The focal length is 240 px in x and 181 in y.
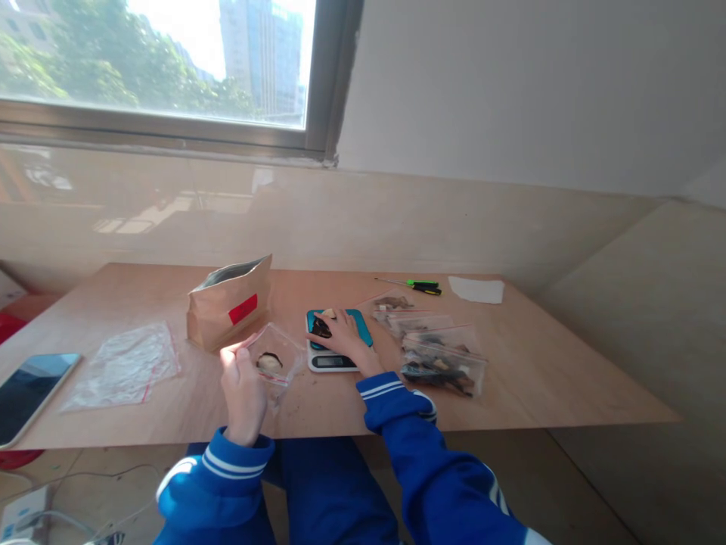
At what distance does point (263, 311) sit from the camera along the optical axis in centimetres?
55.0

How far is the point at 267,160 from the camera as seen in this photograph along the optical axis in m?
0.484

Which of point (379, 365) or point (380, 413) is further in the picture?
point (379, 365)

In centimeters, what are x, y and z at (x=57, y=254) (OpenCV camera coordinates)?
(-87.8, -7.2, 55.2)

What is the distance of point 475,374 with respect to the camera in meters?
0.490

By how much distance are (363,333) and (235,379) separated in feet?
0.930

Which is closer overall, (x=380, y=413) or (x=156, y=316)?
(x=380, y=413)

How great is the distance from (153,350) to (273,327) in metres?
0.262

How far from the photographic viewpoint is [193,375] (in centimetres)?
37.3

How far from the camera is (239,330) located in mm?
472

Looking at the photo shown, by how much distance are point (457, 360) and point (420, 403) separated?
18.7 cm

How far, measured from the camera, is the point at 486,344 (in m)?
0.606

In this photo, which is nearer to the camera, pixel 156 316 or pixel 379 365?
pixel 379 365

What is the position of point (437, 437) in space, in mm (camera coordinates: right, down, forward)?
(86, 262, 306)

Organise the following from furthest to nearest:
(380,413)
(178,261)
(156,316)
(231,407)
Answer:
(178,261) > (156,316) > (380,413) > (231,407)

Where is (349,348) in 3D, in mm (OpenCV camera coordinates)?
(-26, 176, 424)

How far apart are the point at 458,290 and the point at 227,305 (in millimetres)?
657

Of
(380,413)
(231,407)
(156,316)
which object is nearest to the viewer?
(231,407)

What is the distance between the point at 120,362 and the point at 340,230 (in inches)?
23.18

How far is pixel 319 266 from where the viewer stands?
0.738 meters

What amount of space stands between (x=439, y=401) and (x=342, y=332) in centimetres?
22.8

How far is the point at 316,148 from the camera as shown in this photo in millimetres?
509

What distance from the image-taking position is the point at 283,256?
0.714m
